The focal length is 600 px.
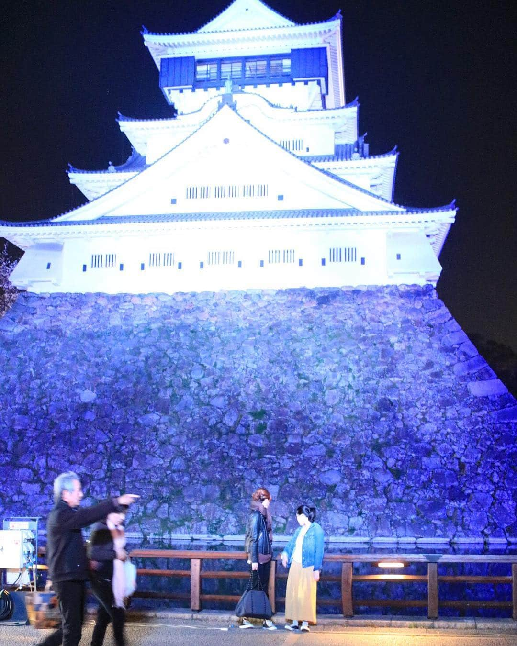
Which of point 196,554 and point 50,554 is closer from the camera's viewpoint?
point 50,554

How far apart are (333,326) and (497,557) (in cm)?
1007

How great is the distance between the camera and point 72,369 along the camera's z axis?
1705 centimetres

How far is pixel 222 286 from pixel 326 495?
8387 millimetres

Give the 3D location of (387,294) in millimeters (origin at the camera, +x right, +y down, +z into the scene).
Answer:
(3998, -901, 18531)

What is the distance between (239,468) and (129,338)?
5965mm

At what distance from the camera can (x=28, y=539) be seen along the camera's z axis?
822cm

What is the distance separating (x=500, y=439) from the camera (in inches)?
553

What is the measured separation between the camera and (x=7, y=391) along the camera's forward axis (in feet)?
54.3

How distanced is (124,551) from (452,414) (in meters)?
10.8

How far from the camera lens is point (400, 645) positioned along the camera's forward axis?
6.83m

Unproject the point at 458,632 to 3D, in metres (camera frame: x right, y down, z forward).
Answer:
(2.49, 3.84, 7.39)

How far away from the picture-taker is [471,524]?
504 inches

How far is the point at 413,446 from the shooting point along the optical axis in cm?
1423

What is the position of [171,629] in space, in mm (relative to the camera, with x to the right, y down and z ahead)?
(-1096, 3854, 7477)

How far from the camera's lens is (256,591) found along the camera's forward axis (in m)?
7.60

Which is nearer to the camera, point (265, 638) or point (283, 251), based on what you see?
point (265, 638)

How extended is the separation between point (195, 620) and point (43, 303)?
13.9 m

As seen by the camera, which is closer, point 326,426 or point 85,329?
point 326,426

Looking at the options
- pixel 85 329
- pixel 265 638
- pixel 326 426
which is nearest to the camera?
pixel 265 638

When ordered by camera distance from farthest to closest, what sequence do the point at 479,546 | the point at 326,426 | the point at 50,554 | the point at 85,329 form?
1. the point at 85,329
2. the point at 326,426
3. the point at 479,546
4. the point at 50,554

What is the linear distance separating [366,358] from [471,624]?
9402 mm

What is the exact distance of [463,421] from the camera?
14594 mm
